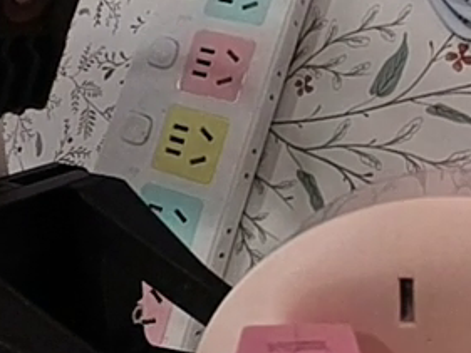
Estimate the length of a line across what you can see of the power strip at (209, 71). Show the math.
True span ≈ 7.8 cm
Edge pixels: (140, 49), (279, 94)
Apparent span = √((279 − 140)² + (94 − 49)²) = 146 px
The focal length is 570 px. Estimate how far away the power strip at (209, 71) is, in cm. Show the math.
Distance from the camera = focal length × true span ÷ apparent span = 570 × 7.8 ÷ 146 = 30.5 cm
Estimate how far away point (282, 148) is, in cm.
30.0
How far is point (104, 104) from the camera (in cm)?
41.1
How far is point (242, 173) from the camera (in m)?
0.279
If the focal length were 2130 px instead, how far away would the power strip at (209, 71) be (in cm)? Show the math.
Distance from the camera = focal length × true span ÷ apparent span = 2130 × 7.8 ÷ 146 = 113.8 cm
